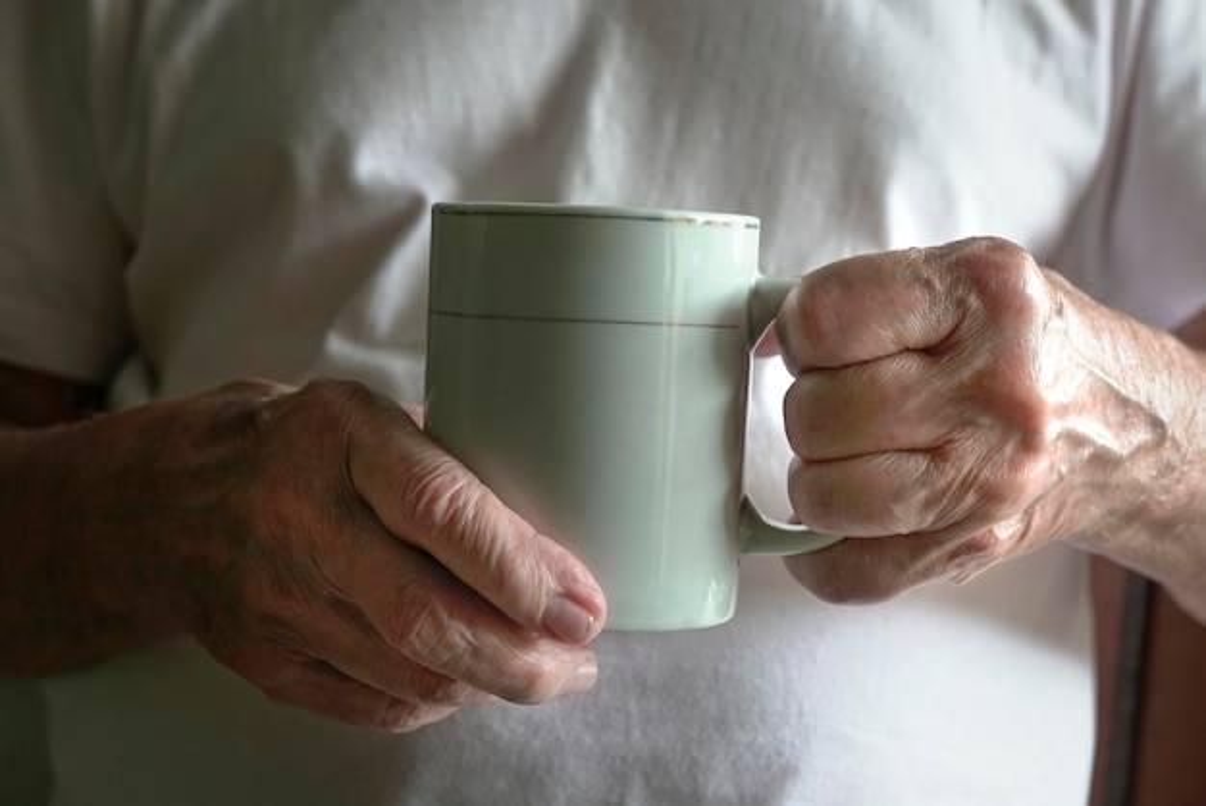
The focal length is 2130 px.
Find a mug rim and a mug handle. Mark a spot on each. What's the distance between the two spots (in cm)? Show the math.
Mug rim: pixel (602, 213), depth ≈ 50.2 cm
Mug handle: pixel (748, 511), depth ≈ 54.8 cm
Offset across the image ≈ 8.2 cm
Depth offset = 54.8 - 50.2 = 4.6 cm
Distance = √(offset across the image² + depth offset²) = √(8.2² + 4.6²) = 9.4 cm
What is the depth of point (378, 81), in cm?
67.0
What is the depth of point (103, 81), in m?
0.715
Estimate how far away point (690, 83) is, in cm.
66.6
